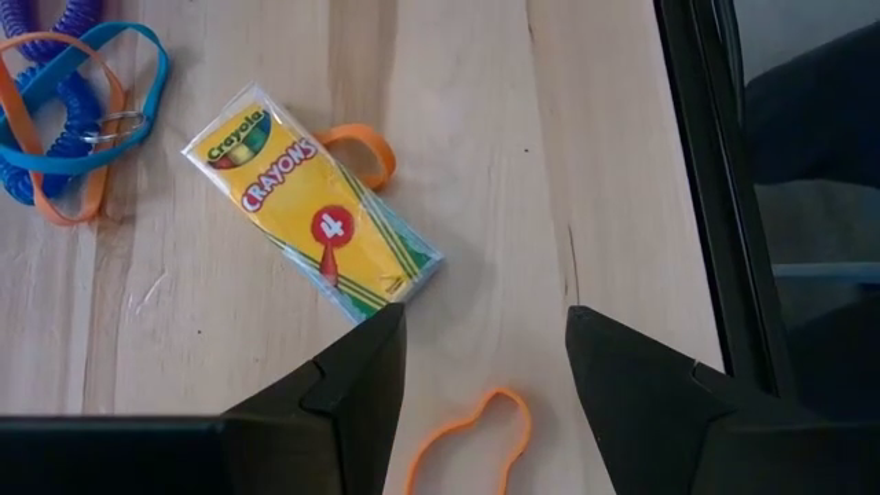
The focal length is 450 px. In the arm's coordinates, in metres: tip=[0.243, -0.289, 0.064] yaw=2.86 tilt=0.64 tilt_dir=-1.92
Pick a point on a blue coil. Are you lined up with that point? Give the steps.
Blue coil: at (57, 83)
Spot straight below the gripper: (465, 344)
Error right in the image ≈ -0.162 m
Error up in the image ≈ 0.101 m
Image right, in the arm's axes = (cos(yaw), sin(yaw)) = (cos(2.86), sin(2.86)) = (-0.961, 0.278)
Image up, in the arm's axes = (-sin(yaw), cos(yaw)) = (-0.278, -0.961)
Move = error right * image right + error up * image up = -0.162 * (-0.961, 0.278) + 0.101 * (-0.278, -0.961) = (0.128, -0.142) m
Goal = tip + move = (0.243, -0.289) + (0.128, -0.142) = (0.371, -0.431) m
Distance to move = sqrt(0.128^2 + (-0.142)^2) = 0.191 m
Lined up (within 0.02 m)? 0.191 >= 0.02, so no
